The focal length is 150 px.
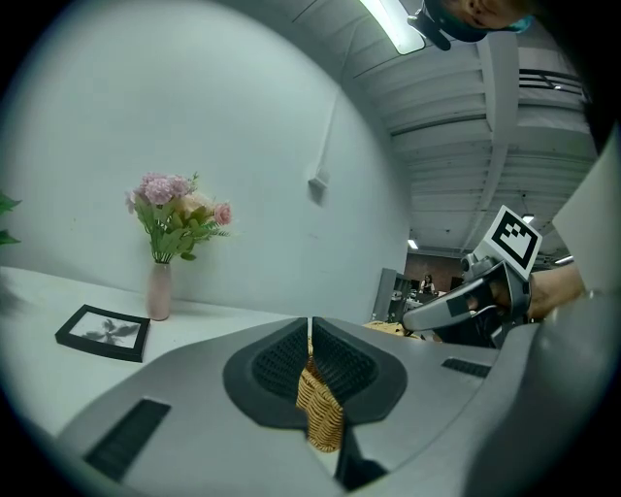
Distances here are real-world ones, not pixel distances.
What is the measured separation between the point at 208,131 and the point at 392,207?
1690 millimetres

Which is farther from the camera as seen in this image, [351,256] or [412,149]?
[412,149]

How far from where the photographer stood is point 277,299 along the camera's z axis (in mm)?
582

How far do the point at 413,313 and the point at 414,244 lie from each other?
585.5 cm

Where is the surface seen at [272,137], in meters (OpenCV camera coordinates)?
(-0.154, -0.447, 0.502)

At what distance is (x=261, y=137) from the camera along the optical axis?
18.60 inches

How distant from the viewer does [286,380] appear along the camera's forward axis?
73 millimetres

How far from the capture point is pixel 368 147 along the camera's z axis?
3.447 feet

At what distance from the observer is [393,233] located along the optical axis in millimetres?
1547

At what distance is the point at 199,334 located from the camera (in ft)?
0.82

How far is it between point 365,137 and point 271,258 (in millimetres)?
1236

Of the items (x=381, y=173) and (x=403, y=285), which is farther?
(x=403, y=285)

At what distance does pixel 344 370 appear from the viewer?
6.8 cm

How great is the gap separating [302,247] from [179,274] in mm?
473

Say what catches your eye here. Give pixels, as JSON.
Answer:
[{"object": "wicker box", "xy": [321, 422]}]

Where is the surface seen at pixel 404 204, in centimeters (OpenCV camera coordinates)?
(136.0, -62.7, 186.9)

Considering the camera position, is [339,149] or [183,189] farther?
[339,149]

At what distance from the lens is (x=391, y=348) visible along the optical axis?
0.06 m
